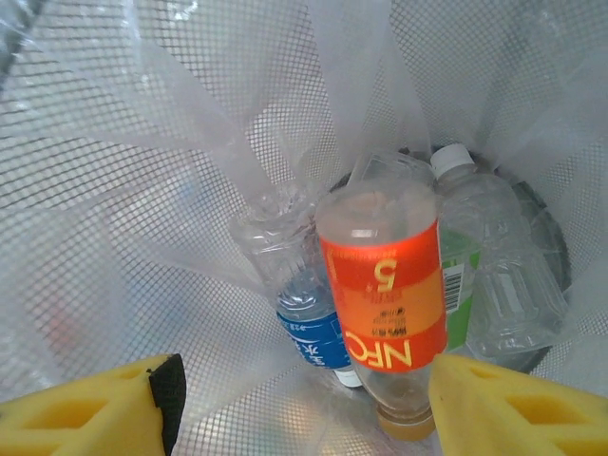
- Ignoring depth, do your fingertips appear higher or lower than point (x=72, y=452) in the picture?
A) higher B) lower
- A
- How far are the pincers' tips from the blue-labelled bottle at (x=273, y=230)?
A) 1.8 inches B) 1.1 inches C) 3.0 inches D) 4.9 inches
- D
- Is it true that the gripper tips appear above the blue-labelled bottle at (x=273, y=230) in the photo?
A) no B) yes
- A
